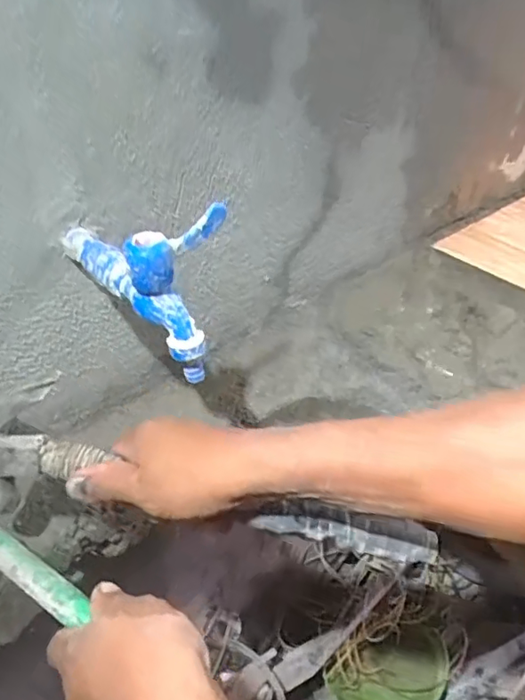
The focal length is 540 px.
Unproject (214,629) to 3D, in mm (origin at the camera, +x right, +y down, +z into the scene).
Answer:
(-87, 509, 993)

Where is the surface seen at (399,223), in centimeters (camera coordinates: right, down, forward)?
(20.7, -19.2, 82.3)

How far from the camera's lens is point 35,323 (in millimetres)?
469

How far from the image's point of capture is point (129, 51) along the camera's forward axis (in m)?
0.399

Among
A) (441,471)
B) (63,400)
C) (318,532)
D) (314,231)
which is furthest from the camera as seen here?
(314,231)

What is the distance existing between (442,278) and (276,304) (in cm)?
24.0

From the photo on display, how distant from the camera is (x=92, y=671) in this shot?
27.6 cm

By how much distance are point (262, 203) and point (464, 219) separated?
17.02 inches

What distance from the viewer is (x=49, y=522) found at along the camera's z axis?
49.2cm

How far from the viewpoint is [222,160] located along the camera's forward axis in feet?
1.676

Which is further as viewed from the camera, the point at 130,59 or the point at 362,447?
the point at 130,59

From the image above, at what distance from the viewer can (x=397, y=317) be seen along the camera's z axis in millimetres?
700

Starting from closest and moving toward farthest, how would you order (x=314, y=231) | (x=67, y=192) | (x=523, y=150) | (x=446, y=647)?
(x=67, y=192)
(x=314, y=231)
(x=523, y=150)
(x=446, y=647)

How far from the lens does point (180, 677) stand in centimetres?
25.8

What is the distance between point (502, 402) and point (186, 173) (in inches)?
13.11

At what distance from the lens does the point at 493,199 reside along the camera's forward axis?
0.908m

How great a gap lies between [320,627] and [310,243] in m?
0.863

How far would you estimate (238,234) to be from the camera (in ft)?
1.884

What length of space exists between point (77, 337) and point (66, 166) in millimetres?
158

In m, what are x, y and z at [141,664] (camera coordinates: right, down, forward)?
(-0.059, 0.154, 0.266)

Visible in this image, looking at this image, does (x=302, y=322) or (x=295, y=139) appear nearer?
(x=295, y=139)

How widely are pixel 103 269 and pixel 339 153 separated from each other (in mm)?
364

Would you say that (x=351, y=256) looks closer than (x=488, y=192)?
Yes
